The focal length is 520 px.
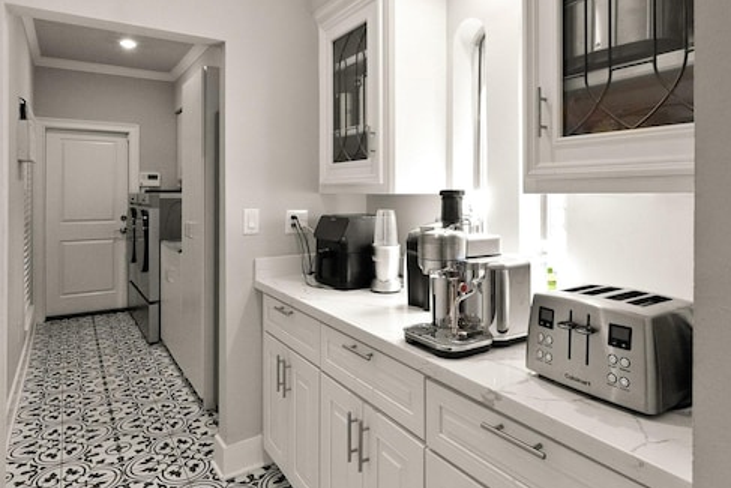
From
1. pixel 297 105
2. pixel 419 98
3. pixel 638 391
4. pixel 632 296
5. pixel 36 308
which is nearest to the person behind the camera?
pixel 638 391

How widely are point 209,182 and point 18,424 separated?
1699mm

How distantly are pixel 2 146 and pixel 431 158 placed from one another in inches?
63.0

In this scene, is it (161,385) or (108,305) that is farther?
(108,305)

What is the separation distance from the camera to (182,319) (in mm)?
3435

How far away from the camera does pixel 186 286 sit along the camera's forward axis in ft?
10.7

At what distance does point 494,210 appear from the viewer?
1969mm

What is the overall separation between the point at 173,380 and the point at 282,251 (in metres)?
1.63

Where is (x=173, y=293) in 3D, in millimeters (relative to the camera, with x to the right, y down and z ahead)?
(-1355, 345, 3645)

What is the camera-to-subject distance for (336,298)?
79.4 inches

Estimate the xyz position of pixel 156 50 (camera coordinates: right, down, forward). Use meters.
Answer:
(-1.86, -1.73, 4.50)

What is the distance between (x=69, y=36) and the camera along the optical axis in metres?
4.11

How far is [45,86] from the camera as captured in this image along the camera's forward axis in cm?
484

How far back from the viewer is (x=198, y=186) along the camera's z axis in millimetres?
2861

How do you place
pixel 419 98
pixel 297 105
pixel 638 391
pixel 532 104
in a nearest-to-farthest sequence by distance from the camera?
pixel 638 391 → pixel 532 104 → pixel 419 98 → pixel 297 105

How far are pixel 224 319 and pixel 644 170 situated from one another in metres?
1.84

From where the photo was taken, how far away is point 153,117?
542 cm

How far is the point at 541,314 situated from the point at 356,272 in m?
1.10

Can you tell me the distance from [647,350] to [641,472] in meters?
0.22

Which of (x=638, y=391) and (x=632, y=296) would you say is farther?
(x=632, y=296)

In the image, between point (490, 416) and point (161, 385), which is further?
point (161, 385)

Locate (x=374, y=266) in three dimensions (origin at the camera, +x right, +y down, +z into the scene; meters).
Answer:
(0.04, 0.09, 2.19)

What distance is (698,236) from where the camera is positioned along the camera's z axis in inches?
21.1
